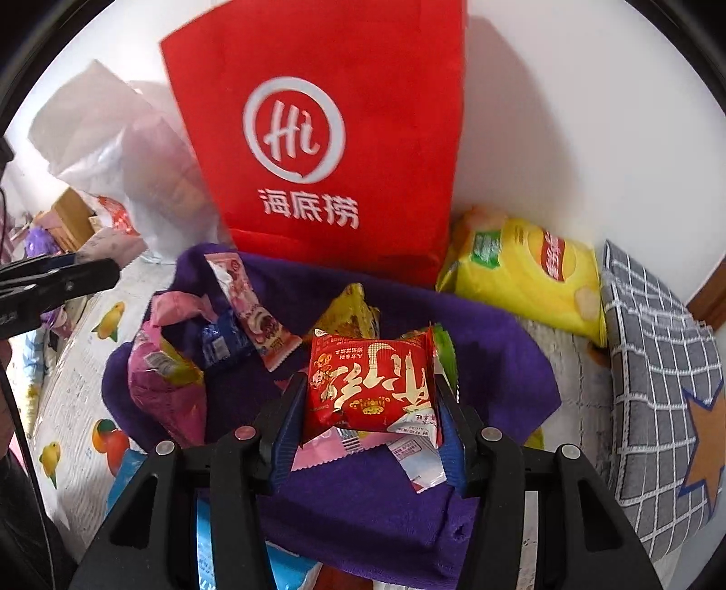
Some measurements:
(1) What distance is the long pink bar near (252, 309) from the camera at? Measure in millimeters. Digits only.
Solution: 223
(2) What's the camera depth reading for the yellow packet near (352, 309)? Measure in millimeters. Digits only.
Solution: 168
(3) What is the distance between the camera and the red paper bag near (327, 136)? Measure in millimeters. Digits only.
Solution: 154
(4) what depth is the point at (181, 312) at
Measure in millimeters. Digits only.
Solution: 211
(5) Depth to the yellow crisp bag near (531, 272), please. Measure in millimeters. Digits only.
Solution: 219
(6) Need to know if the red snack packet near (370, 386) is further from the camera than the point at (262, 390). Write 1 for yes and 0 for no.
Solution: 0
